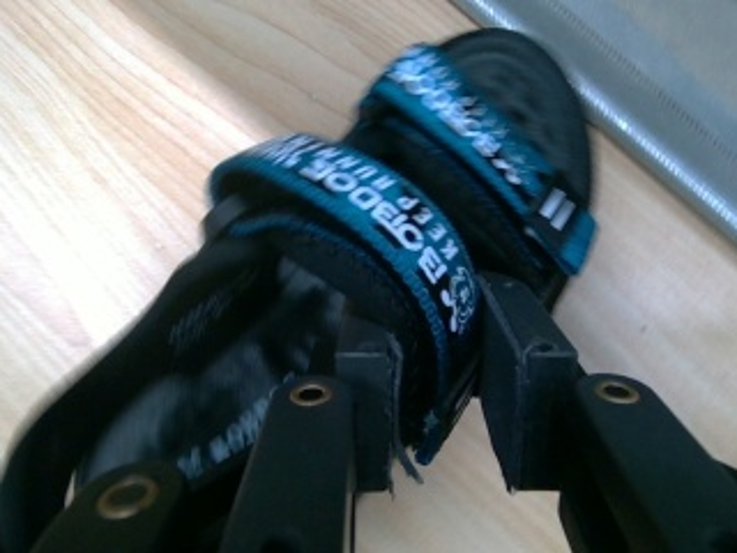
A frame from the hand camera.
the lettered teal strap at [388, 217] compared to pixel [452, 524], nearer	the lettered teal strap at [388, 217]
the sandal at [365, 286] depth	8.7 centimetres
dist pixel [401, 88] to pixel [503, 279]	4.8 centimetres
